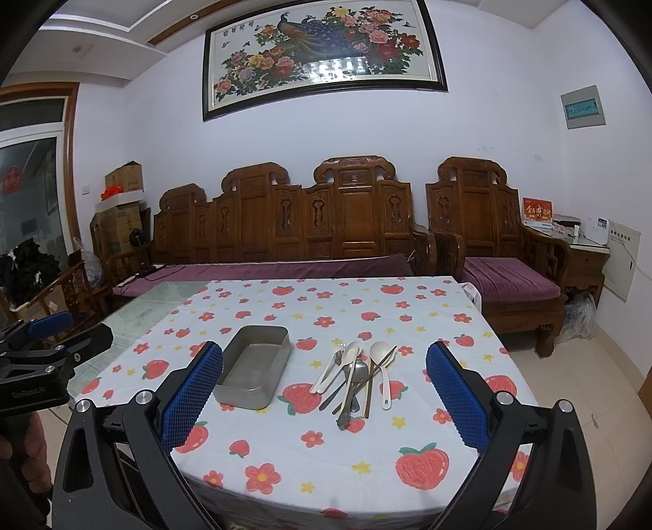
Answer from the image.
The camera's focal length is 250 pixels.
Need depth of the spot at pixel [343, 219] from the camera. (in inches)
61.3 inches

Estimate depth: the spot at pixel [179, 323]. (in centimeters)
70.6 centimeters

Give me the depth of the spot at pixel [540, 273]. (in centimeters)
104.7 centimeters

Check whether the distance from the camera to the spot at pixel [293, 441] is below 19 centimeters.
No

